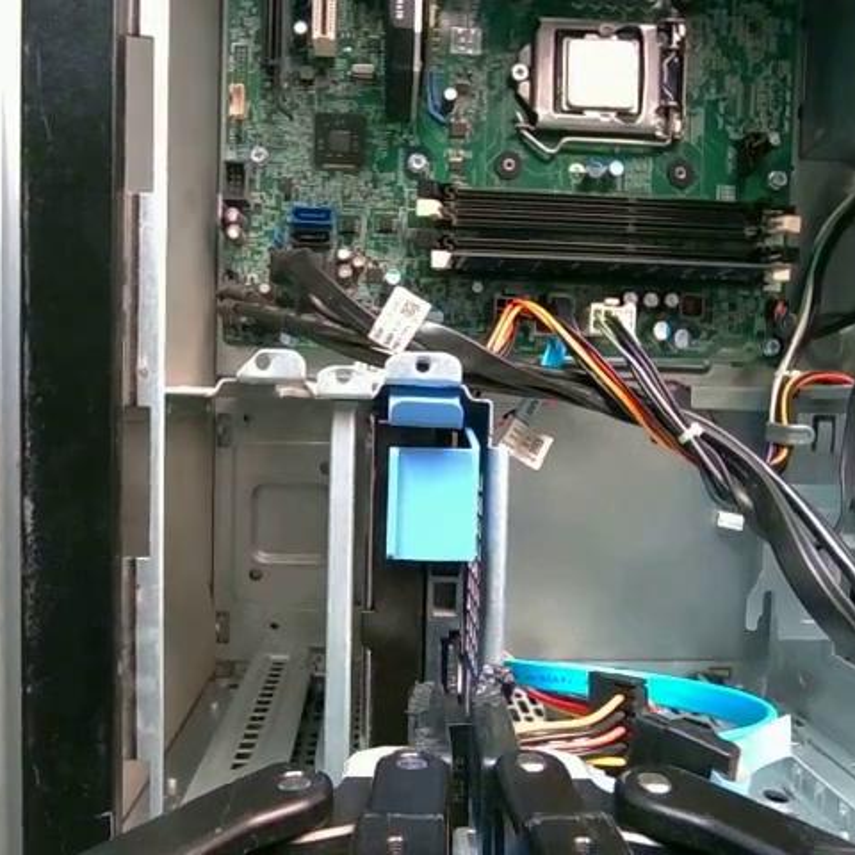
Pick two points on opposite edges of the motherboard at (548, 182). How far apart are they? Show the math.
Physical size: about 24.2 cm
Edge pixels: (221, 182), (789, 182)
Size in pixels = 789 - 221 = 568 px
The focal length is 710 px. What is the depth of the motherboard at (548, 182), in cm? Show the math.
Distance from the camera = focal length * physical size / size in pixels = 710 * 24.2 / 568 = 30.2 cm
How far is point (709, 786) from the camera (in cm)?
10.3
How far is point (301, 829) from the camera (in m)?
0.097
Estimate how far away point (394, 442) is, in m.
0.163
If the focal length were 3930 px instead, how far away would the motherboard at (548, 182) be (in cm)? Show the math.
Distance from the camera = focal length * physical size / size in pixels = 3930 * 24.2 / 568 = 167.4 cm
